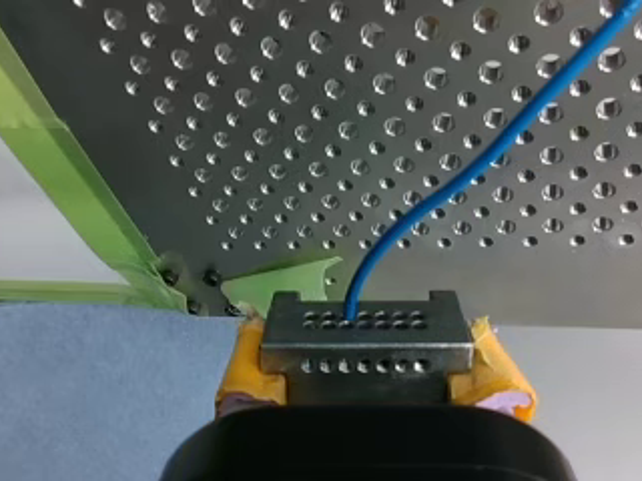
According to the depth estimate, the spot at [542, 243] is 28.0 centimeters from the camera.
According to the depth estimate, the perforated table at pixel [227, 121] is 27.2 centimeters from the camera.
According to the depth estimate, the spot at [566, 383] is 37.8 centimeters from the camera.
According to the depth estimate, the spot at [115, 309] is 44.8 centimeters from the camera.
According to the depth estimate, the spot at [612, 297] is 29.6 centimeters from the camera.
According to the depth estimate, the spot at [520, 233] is 27.9 centimeters from the camera.
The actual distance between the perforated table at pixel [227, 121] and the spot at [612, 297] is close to 20.6 centimeters.
